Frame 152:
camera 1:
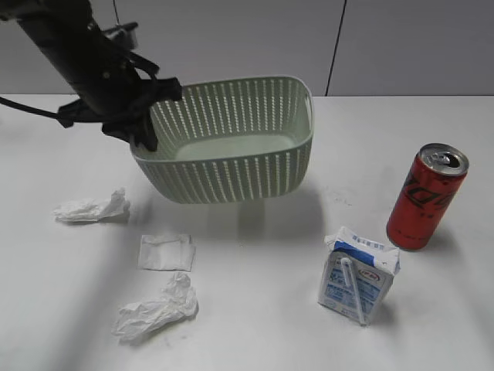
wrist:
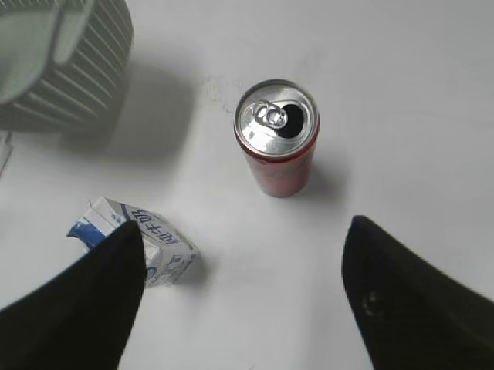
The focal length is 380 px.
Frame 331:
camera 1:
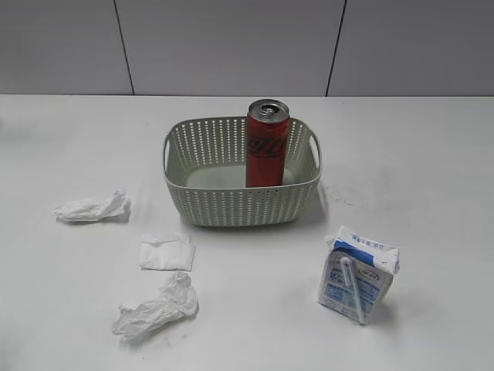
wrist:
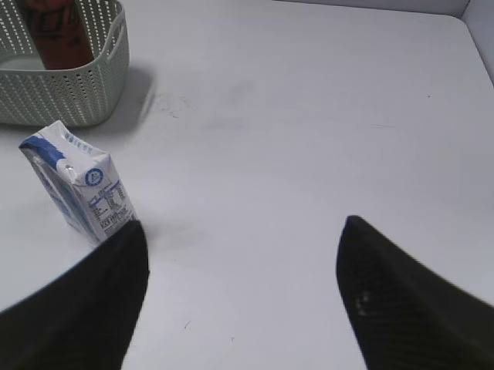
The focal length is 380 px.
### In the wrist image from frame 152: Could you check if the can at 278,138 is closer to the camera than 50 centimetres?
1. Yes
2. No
1. Yes

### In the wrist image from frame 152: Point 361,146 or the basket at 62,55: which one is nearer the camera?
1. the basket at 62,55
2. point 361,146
1. the basket at 62,55

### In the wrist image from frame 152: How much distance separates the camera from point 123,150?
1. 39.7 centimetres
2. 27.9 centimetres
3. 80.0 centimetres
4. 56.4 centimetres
1. 39.7 centimetres

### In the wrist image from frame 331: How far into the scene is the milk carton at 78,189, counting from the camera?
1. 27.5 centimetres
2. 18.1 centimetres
1. 27.5 centimetres

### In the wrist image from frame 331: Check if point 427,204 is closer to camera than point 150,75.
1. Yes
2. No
1. Yes

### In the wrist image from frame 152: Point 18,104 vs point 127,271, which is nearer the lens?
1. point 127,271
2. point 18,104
1. point 127,271

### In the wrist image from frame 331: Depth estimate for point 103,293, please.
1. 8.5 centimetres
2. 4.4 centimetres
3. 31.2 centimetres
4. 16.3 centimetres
1. 8.5 centimetres

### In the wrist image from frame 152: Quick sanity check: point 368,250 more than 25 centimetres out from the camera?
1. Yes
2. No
2. No

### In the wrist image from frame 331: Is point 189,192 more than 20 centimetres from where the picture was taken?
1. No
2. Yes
2. Yes

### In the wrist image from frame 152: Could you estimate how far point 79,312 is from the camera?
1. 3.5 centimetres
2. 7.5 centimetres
2. 7.5 centimetres

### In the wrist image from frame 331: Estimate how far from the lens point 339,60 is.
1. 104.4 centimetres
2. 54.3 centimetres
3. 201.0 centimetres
2. 54.3 centimetres

